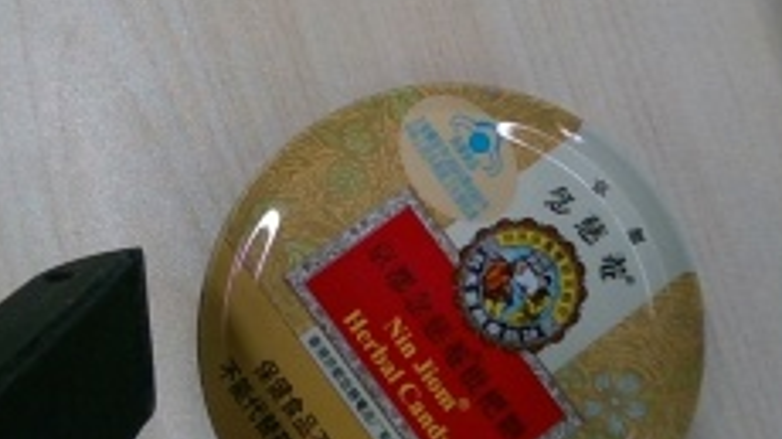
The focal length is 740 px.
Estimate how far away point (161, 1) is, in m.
0.127
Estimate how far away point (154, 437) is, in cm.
12.2
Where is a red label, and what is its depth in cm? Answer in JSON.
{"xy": [464, 389], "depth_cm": 10.0}
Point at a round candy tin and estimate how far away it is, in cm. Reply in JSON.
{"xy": [453, 294], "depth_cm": 10.0}
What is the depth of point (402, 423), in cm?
9.9
